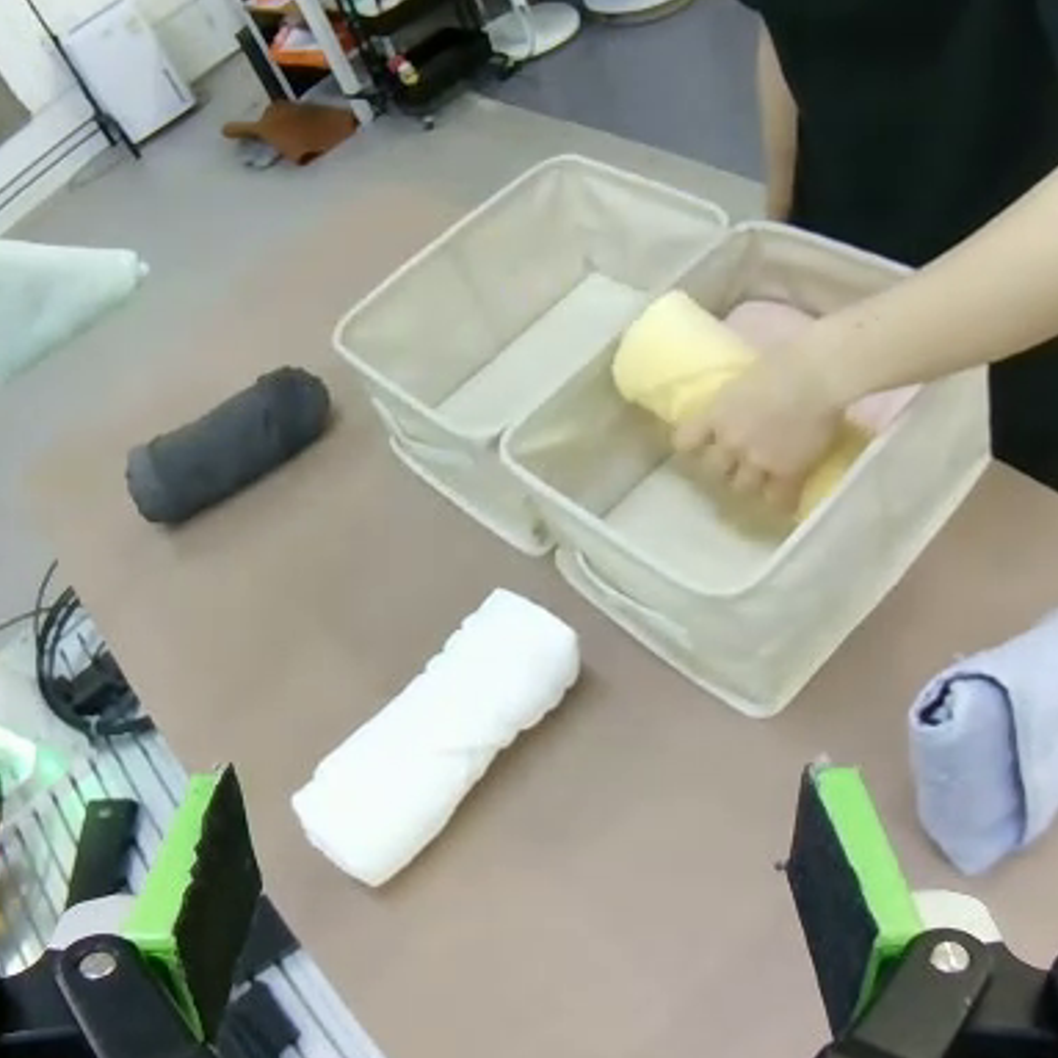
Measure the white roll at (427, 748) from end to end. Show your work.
True size ≈ 21.5 cm
Opposite edges: (323, 853), (557, 619)
Size in pixels = sqrt((557 - 323)^2 + (853 - 619)^2) = 331 px
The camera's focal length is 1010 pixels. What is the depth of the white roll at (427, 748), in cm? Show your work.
Distance = focal length * true size / size in pixels = 1010 * 21.5 / 331 = 65.6 cm
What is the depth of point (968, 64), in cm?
58.7
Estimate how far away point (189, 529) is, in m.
0.939
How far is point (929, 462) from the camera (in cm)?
60.5
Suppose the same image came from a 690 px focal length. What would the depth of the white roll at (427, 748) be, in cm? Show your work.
Distance = focal length * true size / size in pixels = 690 * 21.5 / 331 = 44.8 cm
